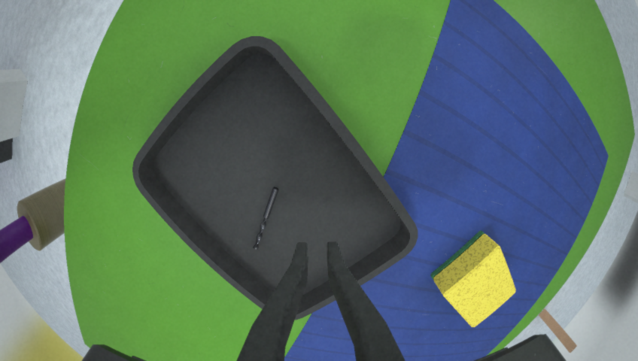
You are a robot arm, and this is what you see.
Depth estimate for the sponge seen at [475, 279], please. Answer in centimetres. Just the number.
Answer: 17.7
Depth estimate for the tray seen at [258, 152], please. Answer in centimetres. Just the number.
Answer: 16.5
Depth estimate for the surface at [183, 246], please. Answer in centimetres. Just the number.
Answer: 19.2
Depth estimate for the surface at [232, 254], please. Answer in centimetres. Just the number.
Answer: 19.1
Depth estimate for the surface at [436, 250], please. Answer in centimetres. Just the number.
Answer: 20.3
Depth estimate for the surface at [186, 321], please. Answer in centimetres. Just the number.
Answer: 22.7
